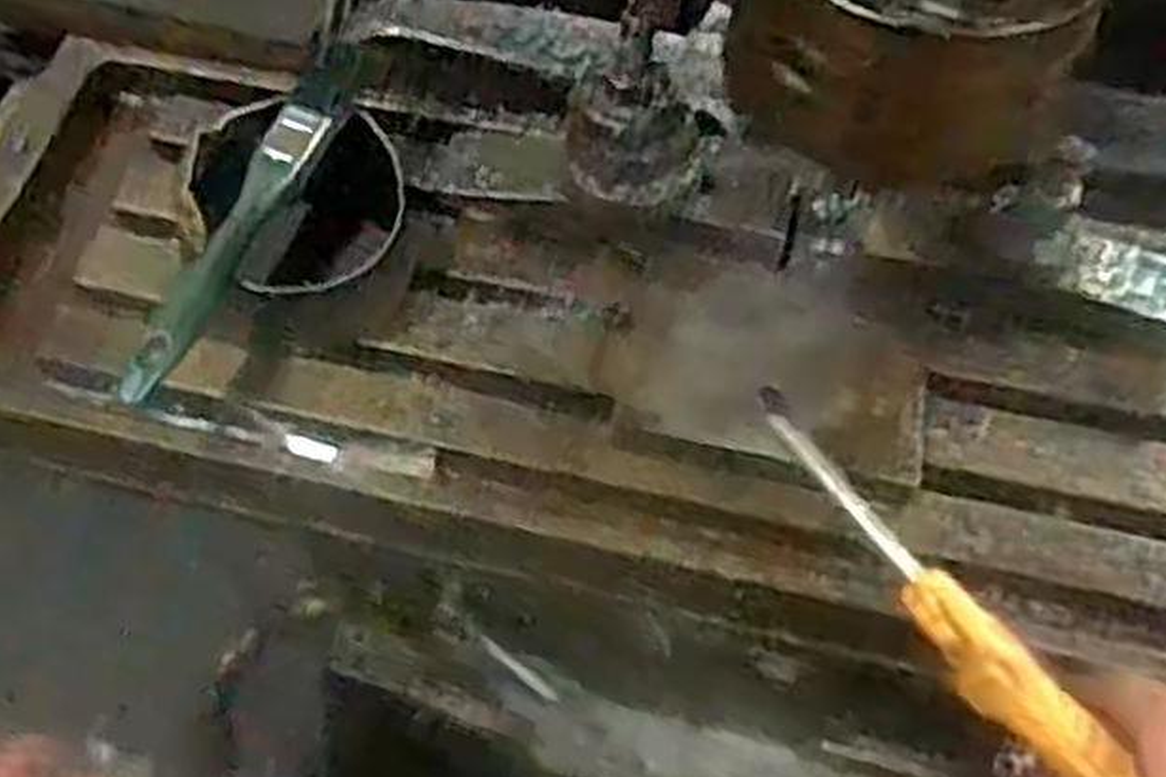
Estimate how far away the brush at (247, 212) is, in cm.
55.1
